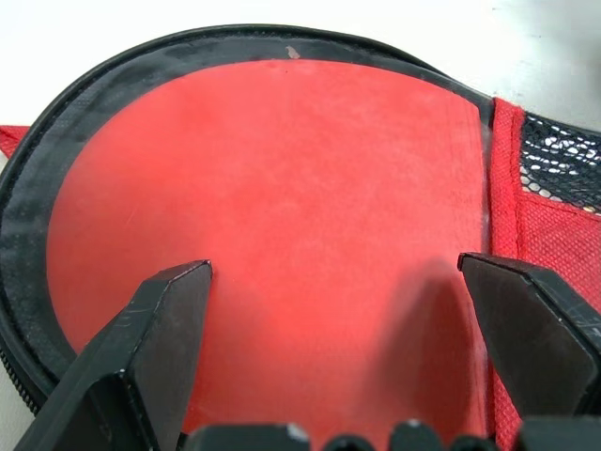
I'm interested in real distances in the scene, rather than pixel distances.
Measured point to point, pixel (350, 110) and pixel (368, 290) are 70 millimetres apart.
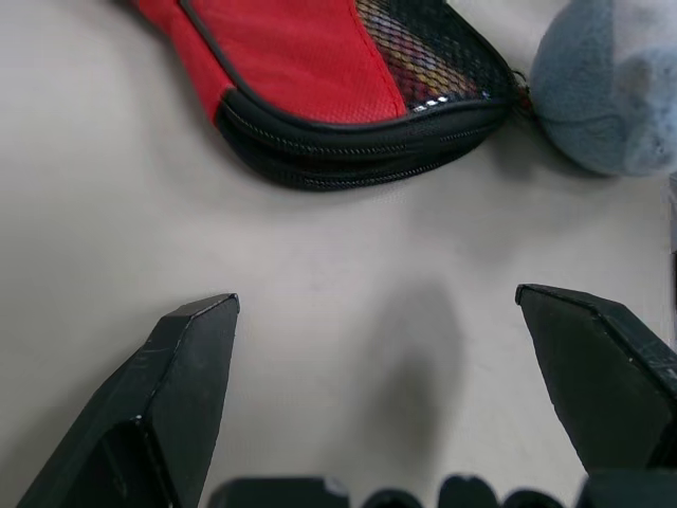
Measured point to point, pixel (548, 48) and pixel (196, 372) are 178 millimetres apart.
